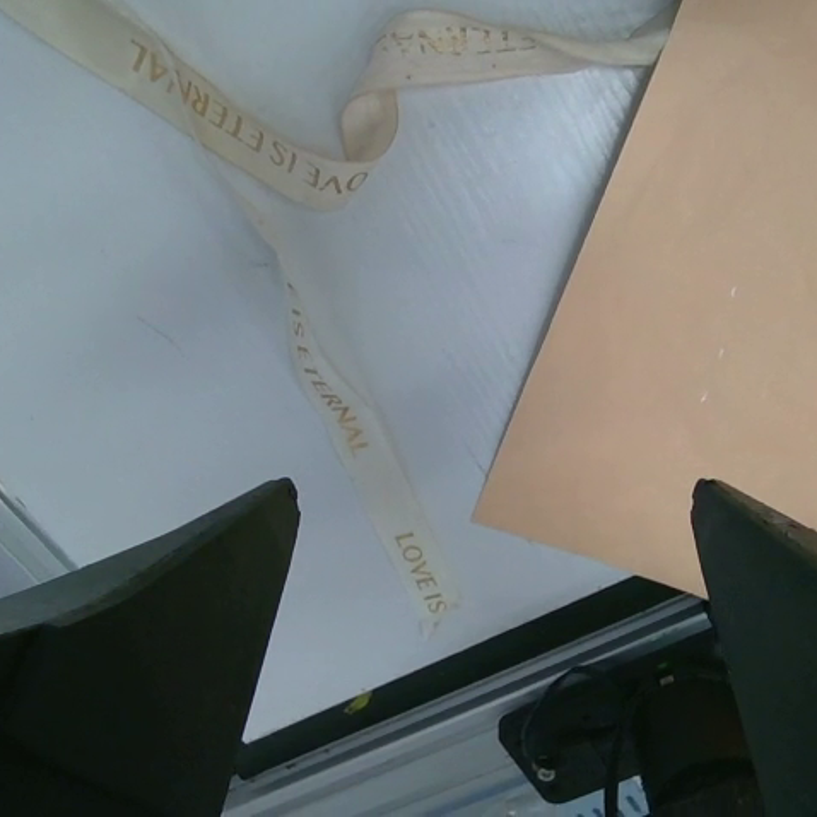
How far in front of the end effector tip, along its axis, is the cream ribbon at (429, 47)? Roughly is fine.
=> 0.17 m.
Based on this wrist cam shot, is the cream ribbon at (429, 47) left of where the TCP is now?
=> Yes.
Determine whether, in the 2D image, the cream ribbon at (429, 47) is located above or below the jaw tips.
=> Above.
